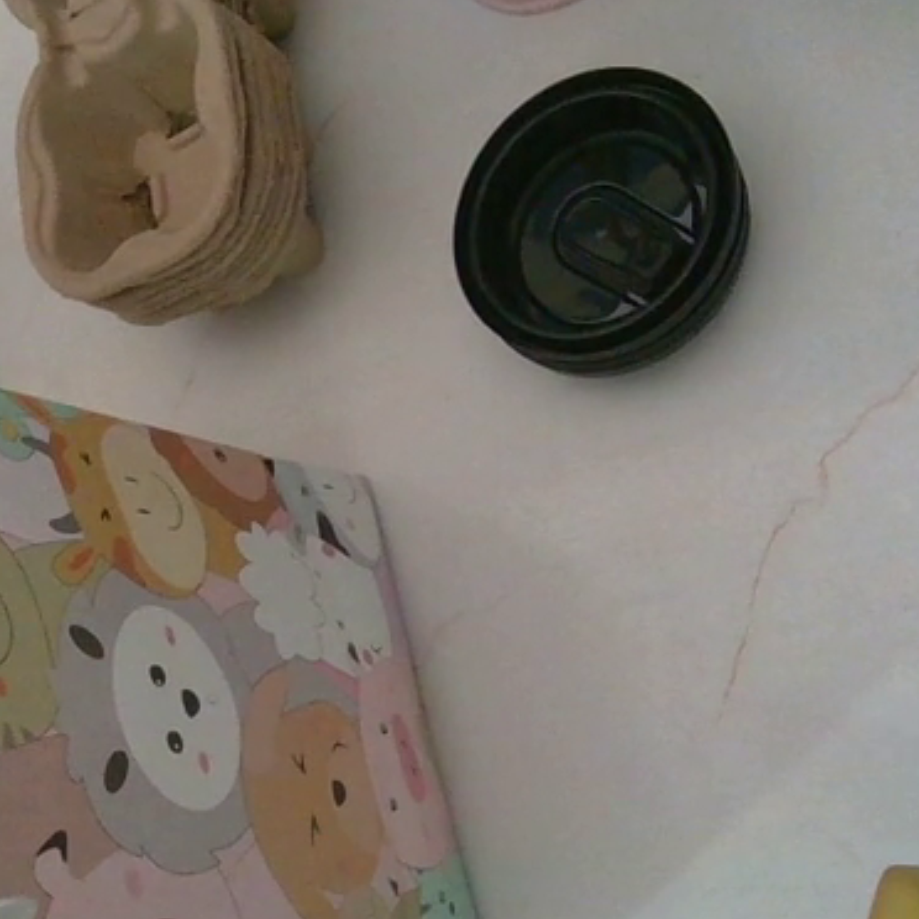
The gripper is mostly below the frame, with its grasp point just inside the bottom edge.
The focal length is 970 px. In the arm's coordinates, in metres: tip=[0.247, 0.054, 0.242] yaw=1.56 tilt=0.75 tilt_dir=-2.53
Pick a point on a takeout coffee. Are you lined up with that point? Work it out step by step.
Takeout coffee: at (604, 218)
Going straight down, the gripper lands at: (779, 753)
Error right in the image ≈ -0.042 m
Error up in the image ≈ 0.171 m
Image right, in the arm's axes = (cos(yaw), sin(yaw)) = (cos(1.56), sin(1.56)) = (0.011, 1.000)
Image up, in the arm's axes = (-sin(yaw), cos(yaw)) = (-1.000, 0.011)
Move = error right × image right + error up × image up = -0.042 × (0.011, 1.000) + 0.171 × (-1.000, 0.011) = (-0.171, -0.040) m
New position = tip + move = (0.247, 0.054) + (-0.171, -0.040) = (0.076, 0.014) m
Length of the move = √((-0.171)² + (-0.040)²) = 0.176 m
Lined up (within 0.02 m)? 0.176 ≥ 0.02, so no
